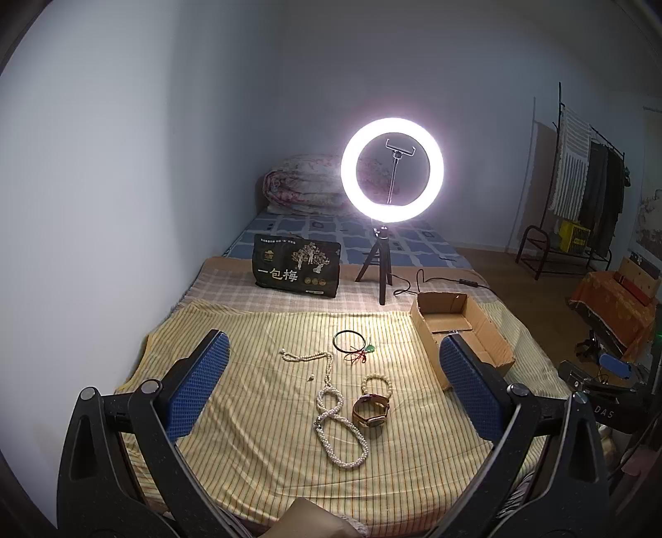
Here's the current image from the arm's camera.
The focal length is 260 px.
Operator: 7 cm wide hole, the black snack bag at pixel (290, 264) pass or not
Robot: no
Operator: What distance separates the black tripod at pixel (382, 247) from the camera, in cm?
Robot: about 66.6 cm
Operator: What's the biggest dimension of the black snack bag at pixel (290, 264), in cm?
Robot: about 23.7 cm
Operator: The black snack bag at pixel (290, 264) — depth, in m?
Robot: about 0.666 m
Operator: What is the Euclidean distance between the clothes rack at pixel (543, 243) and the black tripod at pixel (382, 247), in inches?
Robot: about 76.6 in
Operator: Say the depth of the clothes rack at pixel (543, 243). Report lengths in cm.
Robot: about 163.0 cm
